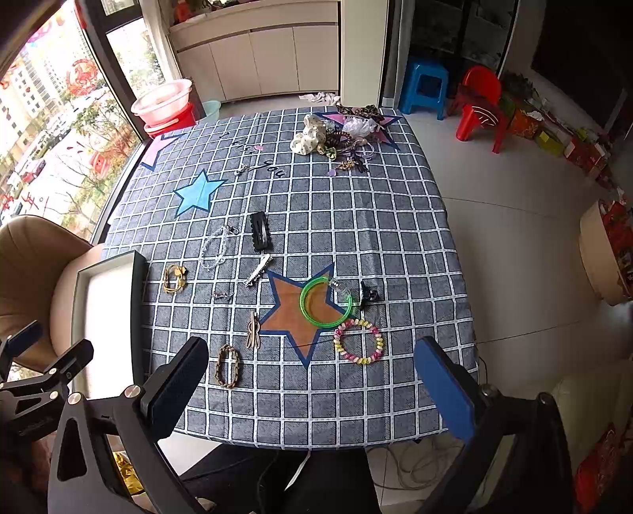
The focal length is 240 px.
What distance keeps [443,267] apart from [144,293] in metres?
0.541

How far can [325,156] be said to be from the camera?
0.484 metres

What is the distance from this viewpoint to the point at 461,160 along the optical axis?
1221 millimetres

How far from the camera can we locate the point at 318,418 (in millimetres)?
297

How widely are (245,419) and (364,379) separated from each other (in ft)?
0.601

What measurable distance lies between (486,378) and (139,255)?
1240mm

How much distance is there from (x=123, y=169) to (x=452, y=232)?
1944 mm

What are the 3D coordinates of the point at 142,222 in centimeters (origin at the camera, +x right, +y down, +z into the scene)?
(-37.9, -10.7, 44.9)

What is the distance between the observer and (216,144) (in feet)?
1.740

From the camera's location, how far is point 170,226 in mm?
437

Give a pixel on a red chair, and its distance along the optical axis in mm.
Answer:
(481,107), 1009 mm

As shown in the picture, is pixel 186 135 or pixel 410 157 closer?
pixel 410 157

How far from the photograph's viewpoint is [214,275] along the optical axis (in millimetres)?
388

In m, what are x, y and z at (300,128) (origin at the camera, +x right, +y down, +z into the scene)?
(-0.023, -0.349, 0.529)

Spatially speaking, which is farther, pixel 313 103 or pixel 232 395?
pixel 313 103

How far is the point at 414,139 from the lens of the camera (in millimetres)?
505

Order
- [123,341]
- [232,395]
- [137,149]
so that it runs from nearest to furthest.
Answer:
[232,395] < [123,341] < [137,149]

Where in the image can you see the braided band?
(228, 365)

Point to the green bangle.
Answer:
(325, 303)

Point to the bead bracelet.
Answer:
[358, 342]

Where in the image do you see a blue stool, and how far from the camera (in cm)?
[425, 89], 121.9 cm

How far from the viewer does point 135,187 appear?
1.638 ft
